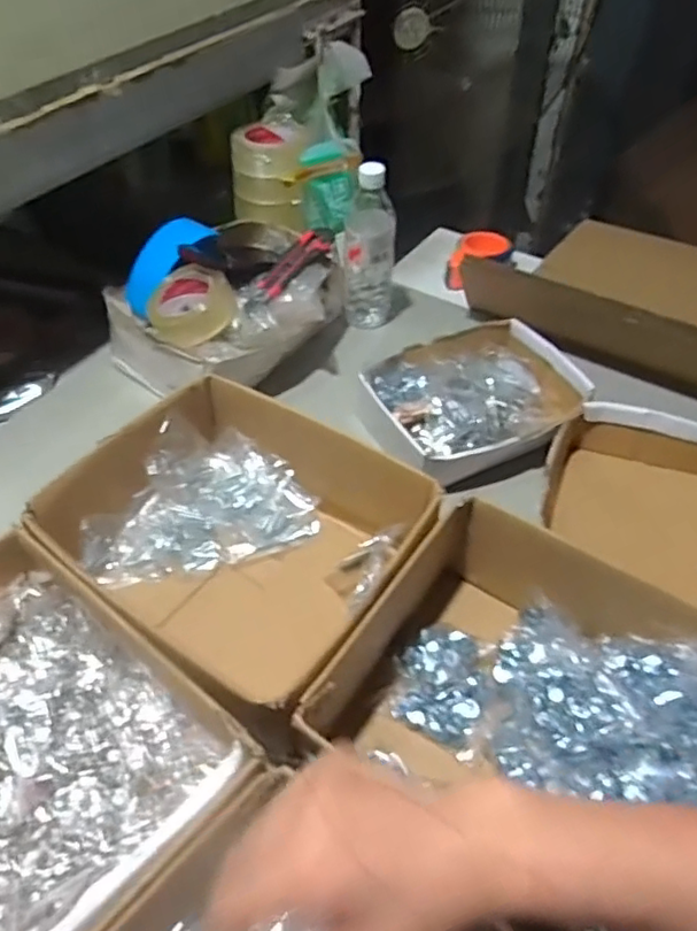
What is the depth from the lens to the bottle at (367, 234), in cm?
91.6
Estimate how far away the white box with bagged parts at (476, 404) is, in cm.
81.9
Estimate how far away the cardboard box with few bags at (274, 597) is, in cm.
67.0
